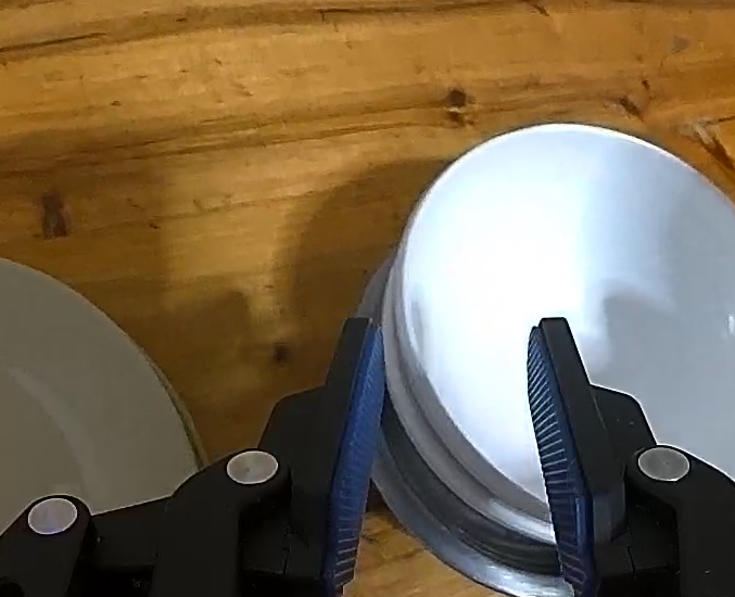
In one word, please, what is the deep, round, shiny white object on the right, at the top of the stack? Bowl
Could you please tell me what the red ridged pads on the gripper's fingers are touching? The ridged pads on the gripper's fingers are actually blue, not red.
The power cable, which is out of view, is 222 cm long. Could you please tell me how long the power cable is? 222 cm long
So how far away from us is the spot at pixel (498, 549) in this picture, in cm? 14.7cm
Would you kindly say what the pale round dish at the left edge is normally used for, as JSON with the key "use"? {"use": "serving food"}
